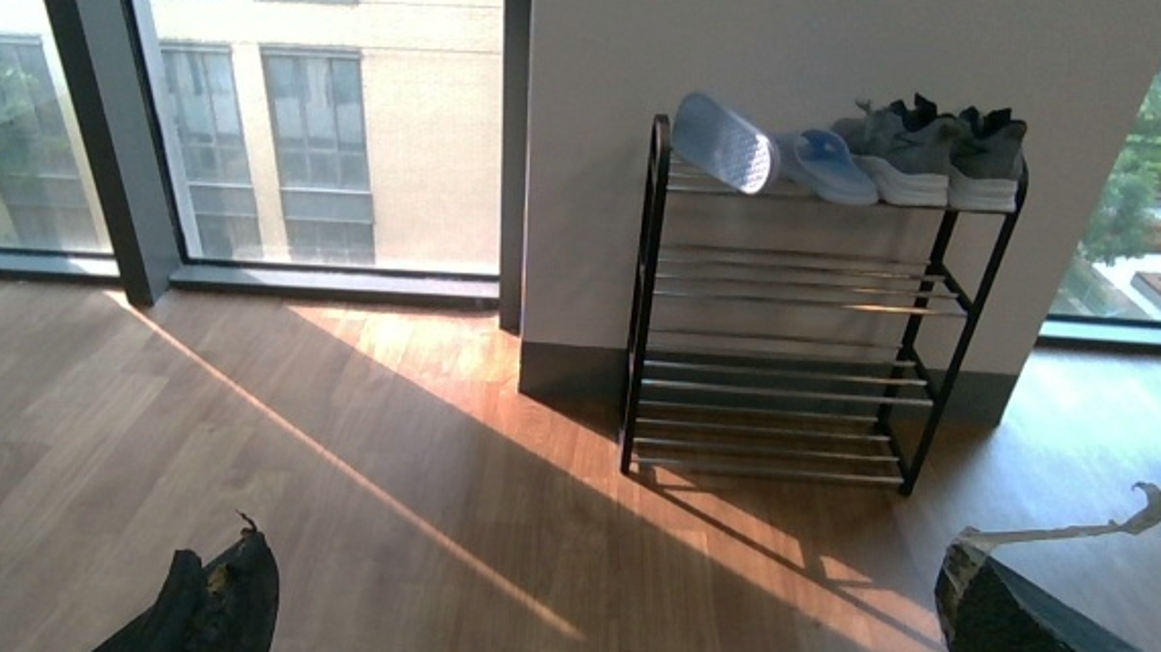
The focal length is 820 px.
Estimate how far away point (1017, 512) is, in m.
1.220
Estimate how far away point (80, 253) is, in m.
1.952
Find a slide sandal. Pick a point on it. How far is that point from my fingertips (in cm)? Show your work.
Where the fingertips would meet: at (598, 562), depth ≈ 10.2 cm
Slide sandal: at (815, 155), depth ≈ 100.7 cm
Forward = object depth - fingertip depth = 100.7 - 10.2 = 90.5 cm
Right of the fingertips ≈ 35.0 cm
Down from the fingertips ≈ -31.3 cm
Distance = sqrt(forward^2 + right^2 + down^2) = sqrt(90.5^2 + 35.0^2 + (-31.3)^2) = 102.0 cm
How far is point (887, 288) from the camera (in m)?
1.348
